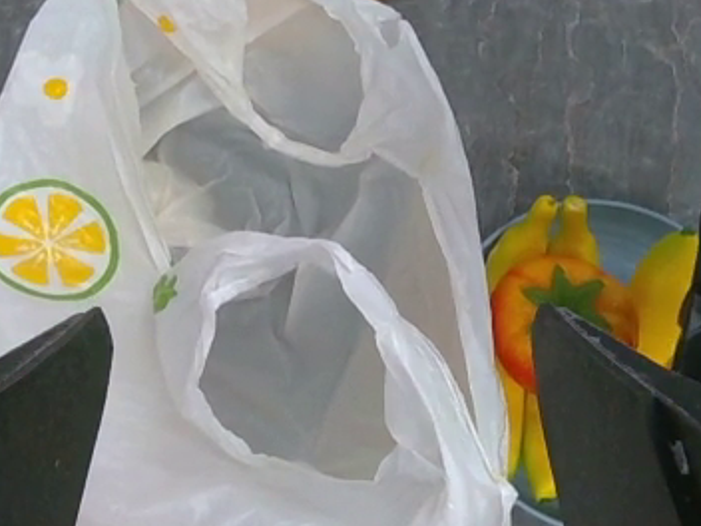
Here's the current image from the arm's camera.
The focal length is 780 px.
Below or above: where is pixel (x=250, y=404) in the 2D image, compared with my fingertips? Pixel (x=250, y=404) appears below the fingertips in the 2D image.
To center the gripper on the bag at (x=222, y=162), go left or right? I'd say left.
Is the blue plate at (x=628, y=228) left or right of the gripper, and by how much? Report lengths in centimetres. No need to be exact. It's 19 cm right.
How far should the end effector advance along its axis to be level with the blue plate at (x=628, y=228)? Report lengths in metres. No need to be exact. The blue plate at (x=628, y=228): 0.24 m.
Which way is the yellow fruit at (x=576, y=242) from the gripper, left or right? My answer: right.
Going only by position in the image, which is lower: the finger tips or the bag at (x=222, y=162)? In the image, the finger tips appear lower than the bag at (x=222, y=162).
